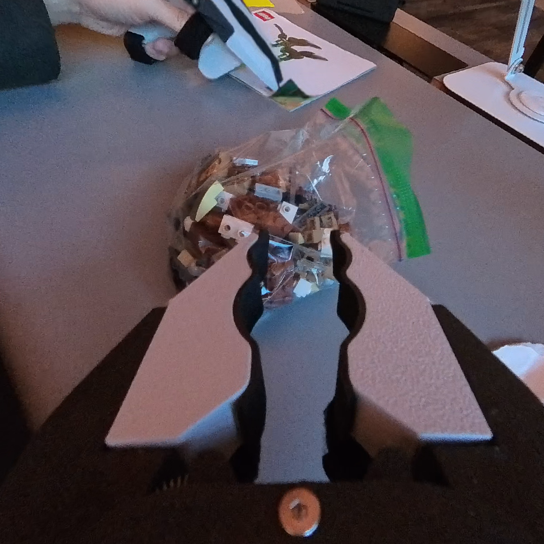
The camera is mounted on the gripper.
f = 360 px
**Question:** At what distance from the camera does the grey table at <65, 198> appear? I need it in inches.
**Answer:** Roughly 10.3 inches.

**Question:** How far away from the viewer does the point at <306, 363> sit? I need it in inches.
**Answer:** Roughly 8.1 inches.

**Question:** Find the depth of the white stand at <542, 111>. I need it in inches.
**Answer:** Roughly 15.9 inches.

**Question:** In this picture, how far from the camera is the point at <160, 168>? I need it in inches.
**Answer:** Roughly 11.5 inches.

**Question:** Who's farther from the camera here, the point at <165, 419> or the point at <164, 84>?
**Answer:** The point at <164, 84>.

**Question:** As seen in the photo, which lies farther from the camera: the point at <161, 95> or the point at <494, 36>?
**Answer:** The point at <494, 36>.

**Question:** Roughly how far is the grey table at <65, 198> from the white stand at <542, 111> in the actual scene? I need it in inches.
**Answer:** Roughly 20.5 inches.

